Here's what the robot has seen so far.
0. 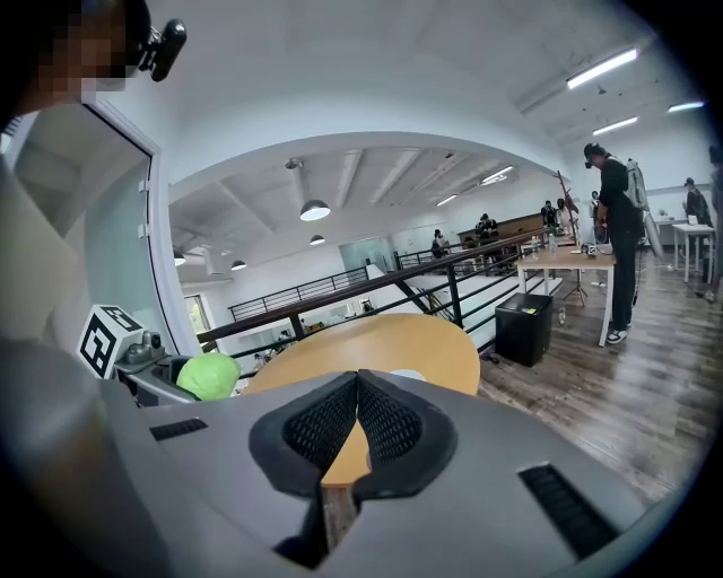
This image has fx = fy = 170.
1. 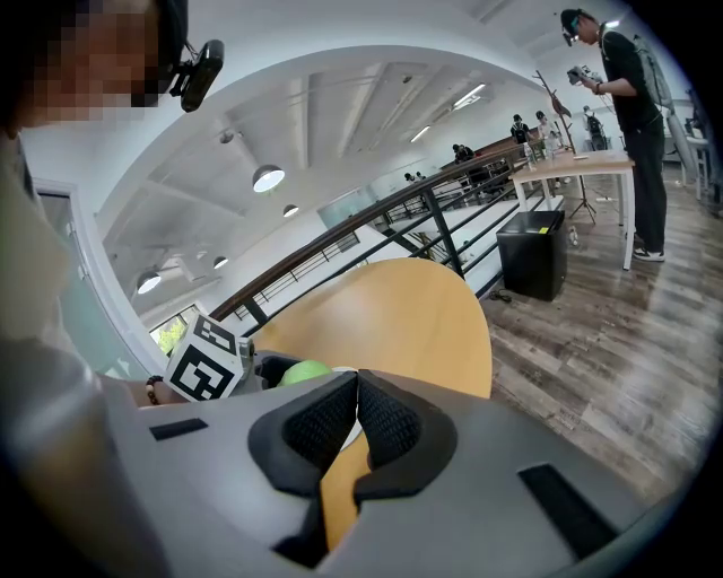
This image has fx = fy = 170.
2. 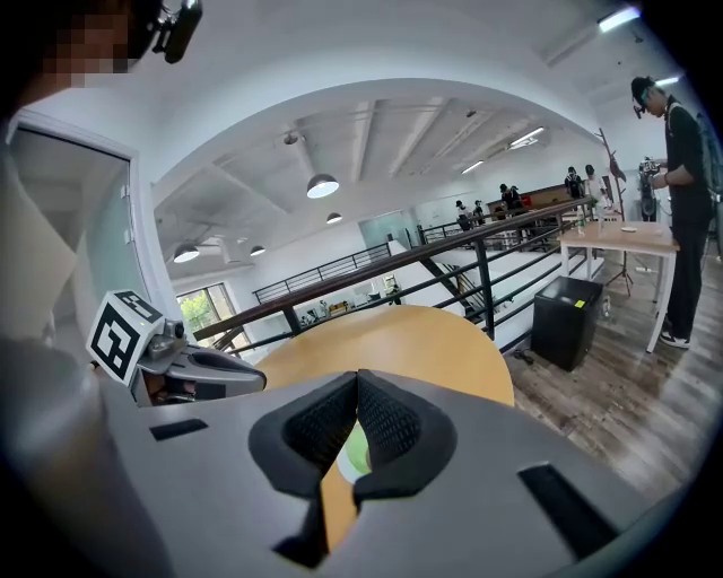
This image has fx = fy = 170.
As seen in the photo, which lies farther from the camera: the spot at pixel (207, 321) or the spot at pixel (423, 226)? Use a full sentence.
When the spot at pixel (207, 321) and the spot at pixel (423, 226) are compared by camera distance, the farther is the spot at pixel (423, 226).
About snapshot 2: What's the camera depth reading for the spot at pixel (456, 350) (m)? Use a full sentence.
The spot at pixel (456, 350) lies at roughly 0.44 meters from the camera.
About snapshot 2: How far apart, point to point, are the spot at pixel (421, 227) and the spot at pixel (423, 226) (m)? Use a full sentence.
The estimated distance from the spot at pixel (423, 226) to the spot at pixel (421, 227) is 0.08 meters.
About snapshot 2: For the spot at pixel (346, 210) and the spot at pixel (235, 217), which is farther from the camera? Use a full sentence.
Between the spot at pixel (346, 210) and the spot at pixel (235, 217), the one lying at greater depth is the spot at pixel (346, 210).
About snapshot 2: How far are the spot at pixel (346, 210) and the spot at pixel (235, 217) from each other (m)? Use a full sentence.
Taking depth into account, the spot at pixel (346, 210) and the spot at pixel (235, 217) are 3.97 meters apart.
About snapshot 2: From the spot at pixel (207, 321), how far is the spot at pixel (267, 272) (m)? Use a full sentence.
The real-world distance between the spot at pixel (207, 321) and the spot at pixel (267, 272) is approximately 2.98 meters.
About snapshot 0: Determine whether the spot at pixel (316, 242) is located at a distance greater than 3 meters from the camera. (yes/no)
Yes.
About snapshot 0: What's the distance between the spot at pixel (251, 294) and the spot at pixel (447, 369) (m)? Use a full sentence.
The Euclidean distance from the spot at pixel (251, 294) to the spot at pixel (447, 369) measures 7.55 meters.
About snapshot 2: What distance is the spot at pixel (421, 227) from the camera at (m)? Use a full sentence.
The camera is separated from the spot at pixel (421, 227) by 6.92 meters.
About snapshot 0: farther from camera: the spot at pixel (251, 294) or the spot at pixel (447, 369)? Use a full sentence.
Ranking the spot at pixel (251, 294) and the spot at pixel (447, 369) by depth, the farther comes out as the spot at pixel (251, 294).
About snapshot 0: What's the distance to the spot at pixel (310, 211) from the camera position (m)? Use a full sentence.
Seen from the camera, the spot at pixel (310, 211) lies at a depth of 2.67 meters.
